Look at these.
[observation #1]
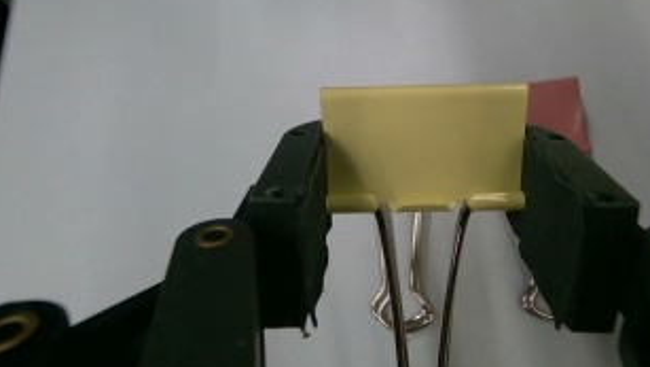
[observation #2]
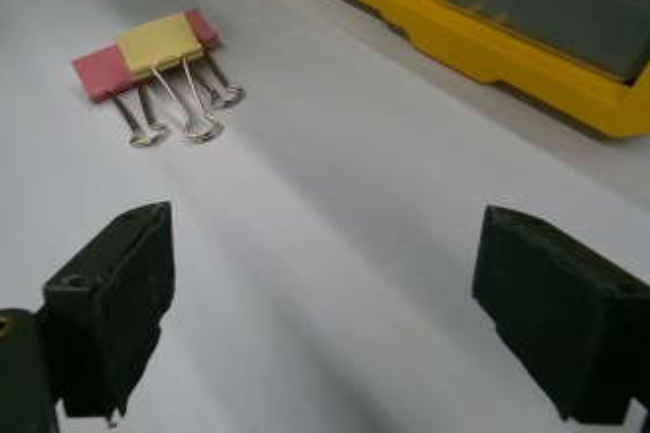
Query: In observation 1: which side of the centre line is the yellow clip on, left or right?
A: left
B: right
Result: B: right
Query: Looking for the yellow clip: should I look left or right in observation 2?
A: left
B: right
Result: A: left
